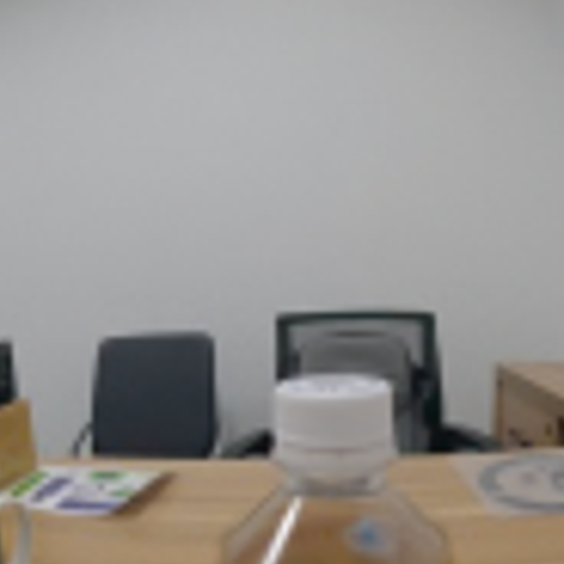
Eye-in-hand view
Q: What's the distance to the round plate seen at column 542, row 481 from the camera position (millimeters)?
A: I'd say 505 millimeters.
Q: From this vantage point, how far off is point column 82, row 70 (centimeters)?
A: Maybe 179.3 centimeters.
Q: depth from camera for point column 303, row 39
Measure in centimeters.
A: That's 176.3 centimeters.
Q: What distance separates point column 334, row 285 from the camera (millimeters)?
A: I'd say 1734 millimeters.
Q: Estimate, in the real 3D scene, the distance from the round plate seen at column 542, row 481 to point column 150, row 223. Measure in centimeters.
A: Approximately 151.4 centimeters.
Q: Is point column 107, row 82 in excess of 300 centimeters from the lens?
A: No
